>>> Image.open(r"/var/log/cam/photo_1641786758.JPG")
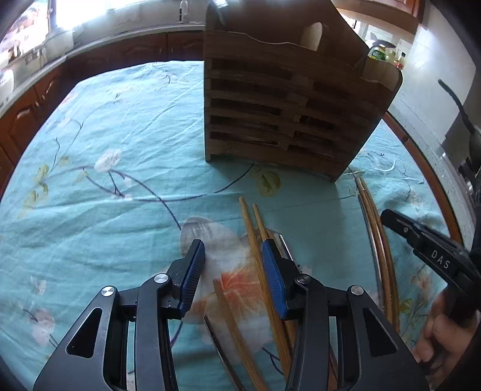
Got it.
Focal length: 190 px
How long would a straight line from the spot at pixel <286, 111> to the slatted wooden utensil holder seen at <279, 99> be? About 11 millimeters.
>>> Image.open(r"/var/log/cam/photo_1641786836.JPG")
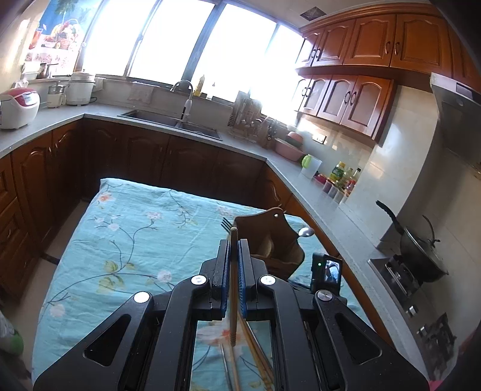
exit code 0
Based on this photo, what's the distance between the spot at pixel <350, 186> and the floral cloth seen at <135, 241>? About 1218 millimeters.
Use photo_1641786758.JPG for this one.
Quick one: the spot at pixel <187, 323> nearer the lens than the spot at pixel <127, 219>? Yes.
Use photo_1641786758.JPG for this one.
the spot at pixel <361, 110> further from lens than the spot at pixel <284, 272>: Yes.
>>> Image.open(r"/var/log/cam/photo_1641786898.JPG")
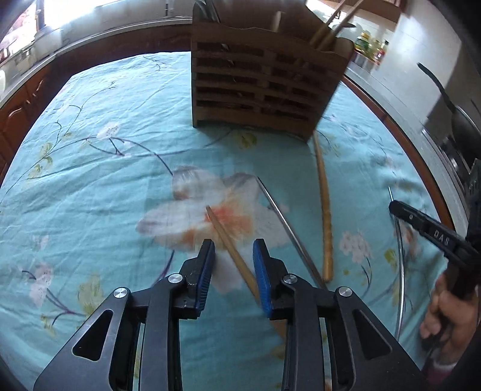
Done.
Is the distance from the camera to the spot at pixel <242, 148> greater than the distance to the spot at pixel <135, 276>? Yes.
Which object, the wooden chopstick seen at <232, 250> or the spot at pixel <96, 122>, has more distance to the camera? The spot at pixel <96, 122>.
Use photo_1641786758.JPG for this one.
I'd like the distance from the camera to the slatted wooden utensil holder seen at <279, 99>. About 113 millimeters.
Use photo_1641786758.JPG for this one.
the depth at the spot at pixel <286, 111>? About 120 millimeters.
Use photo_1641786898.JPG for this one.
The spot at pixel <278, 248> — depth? About 133 millimeters.
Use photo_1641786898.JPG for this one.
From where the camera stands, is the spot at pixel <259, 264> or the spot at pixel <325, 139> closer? The spot at pixel <259, 264>.
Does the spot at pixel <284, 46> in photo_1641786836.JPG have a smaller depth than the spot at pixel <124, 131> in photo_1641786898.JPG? No.
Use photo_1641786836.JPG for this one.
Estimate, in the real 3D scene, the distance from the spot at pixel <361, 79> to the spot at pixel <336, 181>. About 760 millimeters.
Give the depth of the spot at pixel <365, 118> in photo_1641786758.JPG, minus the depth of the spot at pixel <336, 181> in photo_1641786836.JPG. -1055 millimeters.
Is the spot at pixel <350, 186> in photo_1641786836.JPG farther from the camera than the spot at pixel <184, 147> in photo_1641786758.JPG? Yes.
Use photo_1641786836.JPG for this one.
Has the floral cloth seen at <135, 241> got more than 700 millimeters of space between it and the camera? No.
